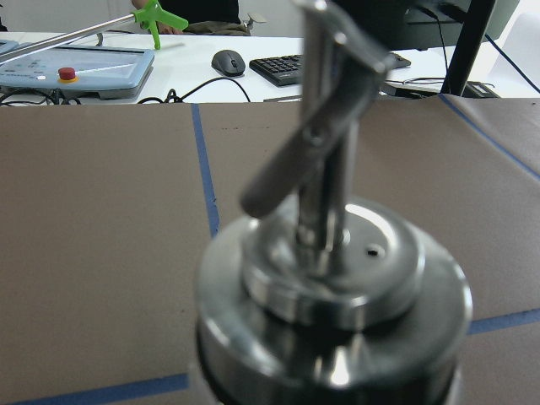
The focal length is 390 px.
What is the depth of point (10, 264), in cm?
30.0
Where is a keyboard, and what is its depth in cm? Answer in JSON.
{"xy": [282, 69], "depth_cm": 93.5}
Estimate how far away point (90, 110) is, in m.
0.506
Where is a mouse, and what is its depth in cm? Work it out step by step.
Pixel: (229, 62)
Opposite edges: (211, 63), (244, 63)
Span in the image = 244 - 211 = 33 px
Actual span ≈ 8.2 cm
Depth = focal length · actual span / span in the image = 390 · 8.2 / 33 = 96.9 cm
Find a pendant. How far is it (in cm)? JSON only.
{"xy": [77, 68], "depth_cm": 79.4}
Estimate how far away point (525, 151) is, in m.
0.534
